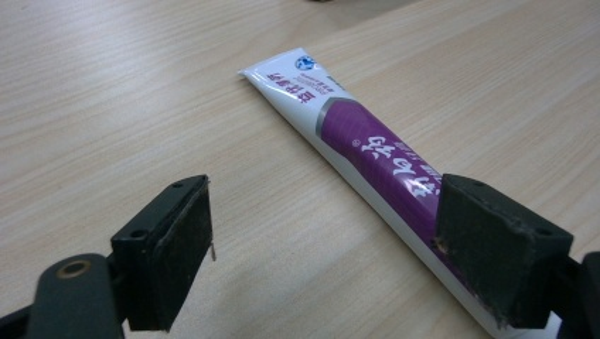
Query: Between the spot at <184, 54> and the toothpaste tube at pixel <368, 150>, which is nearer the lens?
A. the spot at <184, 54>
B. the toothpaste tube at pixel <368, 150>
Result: B.
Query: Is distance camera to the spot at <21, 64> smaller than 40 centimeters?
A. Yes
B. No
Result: A.
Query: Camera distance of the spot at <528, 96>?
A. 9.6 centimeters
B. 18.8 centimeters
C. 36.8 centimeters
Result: B.
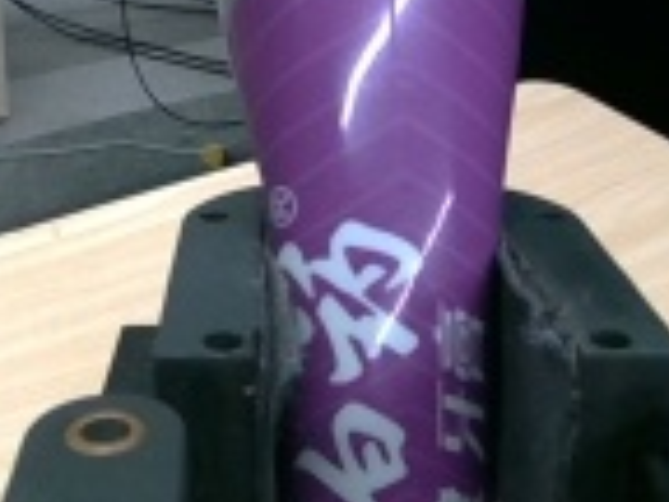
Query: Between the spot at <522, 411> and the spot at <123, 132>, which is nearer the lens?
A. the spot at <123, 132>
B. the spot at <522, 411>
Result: B.
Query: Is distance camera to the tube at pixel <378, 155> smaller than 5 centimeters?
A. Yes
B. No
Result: B.
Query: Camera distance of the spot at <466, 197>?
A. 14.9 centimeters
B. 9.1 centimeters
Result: B.
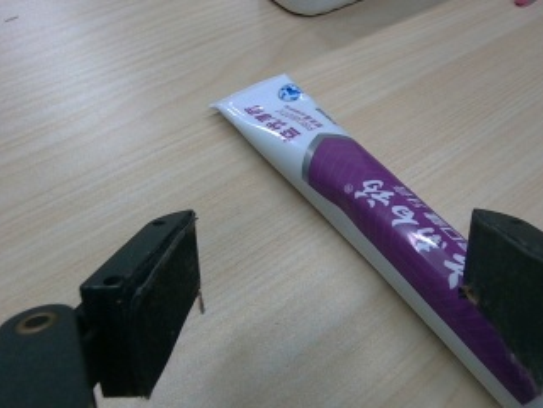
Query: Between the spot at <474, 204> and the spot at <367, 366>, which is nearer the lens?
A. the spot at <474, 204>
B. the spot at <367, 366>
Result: B.
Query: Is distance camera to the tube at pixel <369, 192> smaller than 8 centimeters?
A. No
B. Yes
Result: A.
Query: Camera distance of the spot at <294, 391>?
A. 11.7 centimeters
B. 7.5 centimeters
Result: A.
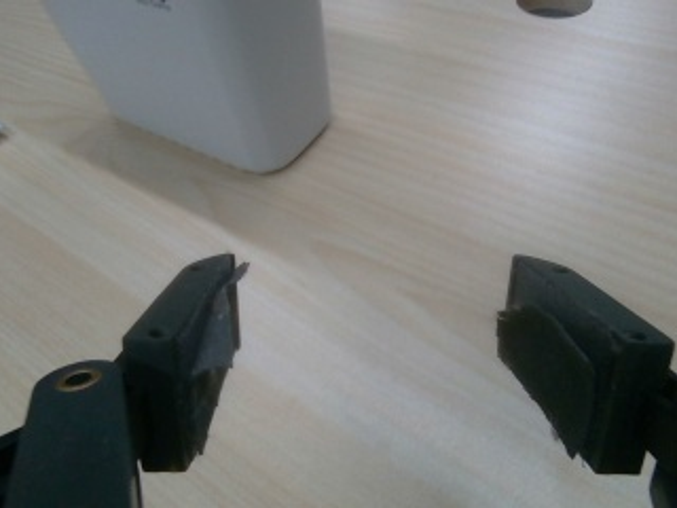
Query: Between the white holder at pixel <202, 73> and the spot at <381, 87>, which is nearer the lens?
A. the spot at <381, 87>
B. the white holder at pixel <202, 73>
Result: B.
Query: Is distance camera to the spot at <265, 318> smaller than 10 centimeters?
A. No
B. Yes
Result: A.
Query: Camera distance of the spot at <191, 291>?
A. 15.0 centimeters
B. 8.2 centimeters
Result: B.
